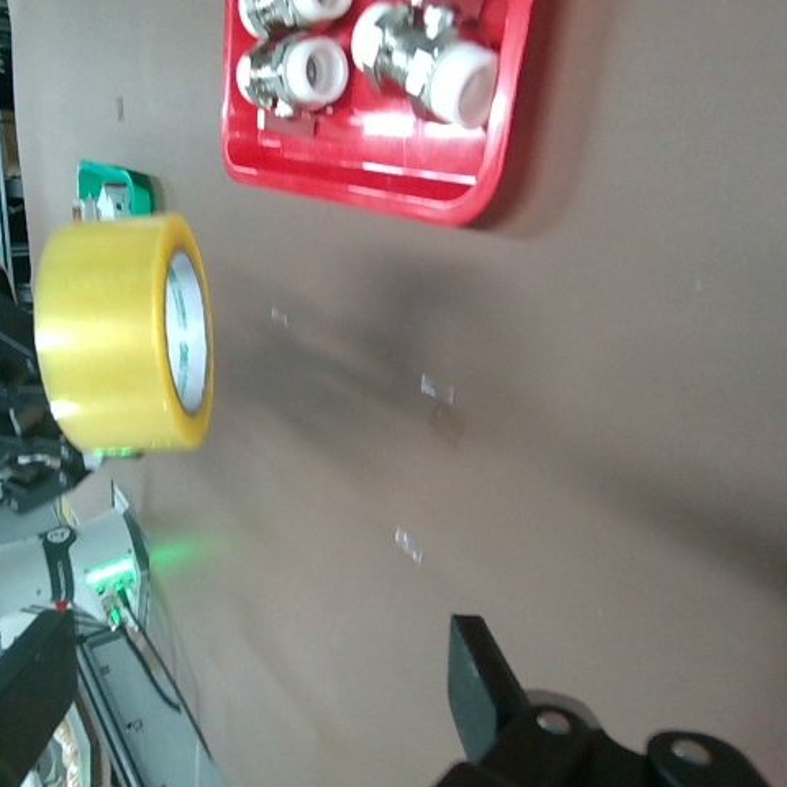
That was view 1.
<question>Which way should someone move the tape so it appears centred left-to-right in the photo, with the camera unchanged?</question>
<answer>right</answer>
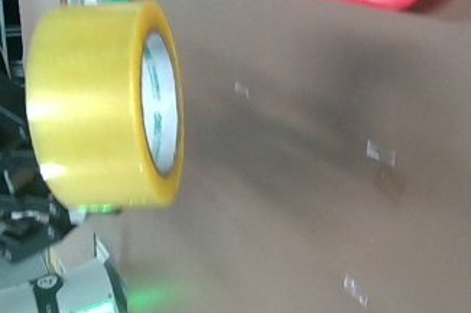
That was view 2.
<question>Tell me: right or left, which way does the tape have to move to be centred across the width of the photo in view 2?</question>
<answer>right</answer>
